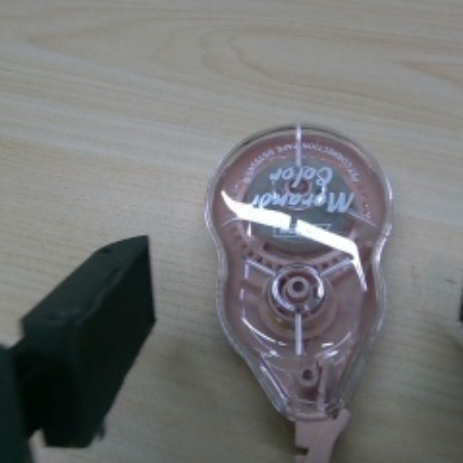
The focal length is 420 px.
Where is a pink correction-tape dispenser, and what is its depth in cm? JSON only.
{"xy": [298, 193], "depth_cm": 11.3}
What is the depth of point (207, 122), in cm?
15.1
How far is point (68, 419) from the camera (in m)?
0.062
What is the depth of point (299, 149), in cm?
12.0
